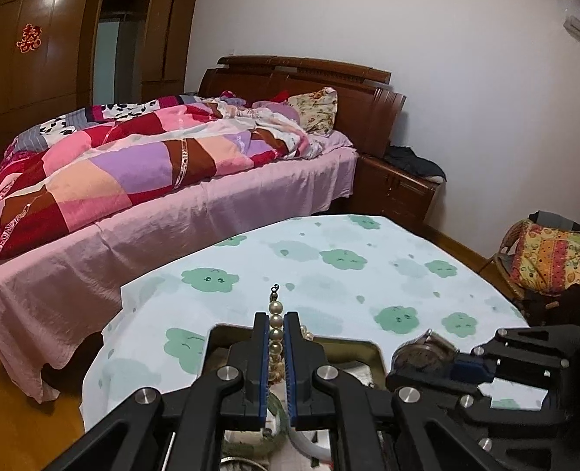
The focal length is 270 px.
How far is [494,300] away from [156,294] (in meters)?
0.505

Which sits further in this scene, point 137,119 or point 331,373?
point 137,119

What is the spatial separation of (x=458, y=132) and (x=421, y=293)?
5.479ft

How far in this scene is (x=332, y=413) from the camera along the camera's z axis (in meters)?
0.063

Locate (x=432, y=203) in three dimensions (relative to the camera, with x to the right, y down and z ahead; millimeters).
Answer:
(868, -202, 1462)

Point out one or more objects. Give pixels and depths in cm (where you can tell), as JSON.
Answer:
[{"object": "open metal tin", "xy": [362, 345], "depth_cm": 21.3}, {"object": "patchwork quilt", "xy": [132, 160], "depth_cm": 68.4}, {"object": "cushion", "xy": [548, 256]}, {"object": "wristwatch", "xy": [423, 349], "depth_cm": 12.3}, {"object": "pearl necklace", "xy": [276, 334]}]

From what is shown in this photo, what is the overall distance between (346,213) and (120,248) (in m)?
1.441

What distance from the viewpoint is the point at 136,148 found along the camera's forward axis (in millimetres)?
730

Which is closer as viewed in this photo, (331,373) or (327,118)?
(331,373)

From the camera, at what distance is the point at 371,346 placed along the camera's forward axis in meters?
0.213

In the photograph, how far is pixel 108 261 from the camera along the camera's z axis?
58.7cm

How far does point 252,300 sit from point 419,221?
1.455 meters

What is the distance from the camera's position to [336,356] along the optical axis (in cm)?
22.4

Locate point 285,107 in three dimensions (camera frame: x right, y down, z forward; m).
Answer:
(-0.017, -0.847, 1.619)

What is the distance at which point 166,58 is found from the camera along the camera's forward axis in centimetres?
248.0

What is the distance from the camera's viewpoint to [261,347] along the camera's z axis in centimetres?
8.9

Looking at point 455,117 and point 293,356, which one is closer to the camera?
point 293,356

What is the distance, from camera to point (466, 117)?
1386 mm
